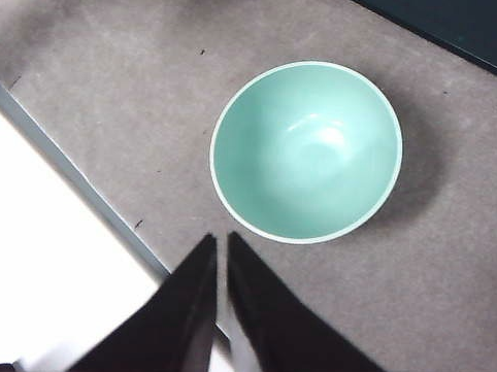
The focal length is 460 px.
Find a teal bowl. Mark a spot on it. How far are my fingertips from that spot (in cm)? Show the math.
Where the fingertips would meet: pixel (223, 248), depth ≈ 12.3 cm
Teal bowl: pixel (306, 150), depth ≈ 34.0 cm
Forward = object depth − fingertip depth = 34.0 − 12.3 = 21.7 cm
Right of the fingertips ≈ 6.3 cm
Down from the fingertips ≈ -1.9 cm
Straight-line distance = √(forward² + right² + down²) = √(21.7² + 6.3² + (-1.9)²) = 22.7 cm
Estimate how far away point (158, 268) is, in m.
0.360
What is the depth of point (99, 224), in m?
0.391
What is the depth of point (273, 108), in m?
0.334
